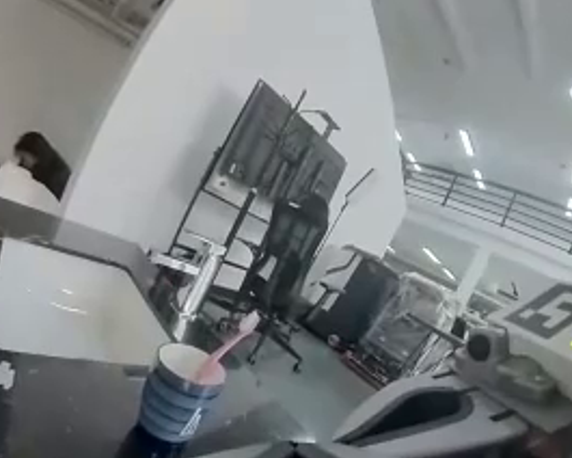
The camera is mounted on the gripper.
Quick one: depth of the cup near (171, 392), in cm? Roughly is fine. 27
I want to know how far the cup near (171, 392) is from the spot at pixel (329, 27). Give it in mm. 3223
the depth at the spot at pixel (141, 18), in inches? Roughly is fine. 138
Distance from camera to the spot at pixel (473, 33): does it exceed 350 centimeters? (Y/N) Y
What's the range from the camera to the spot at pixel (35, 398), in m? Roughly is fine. 0.25
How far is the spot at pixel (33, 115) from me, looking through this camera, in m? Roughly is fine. 3.58
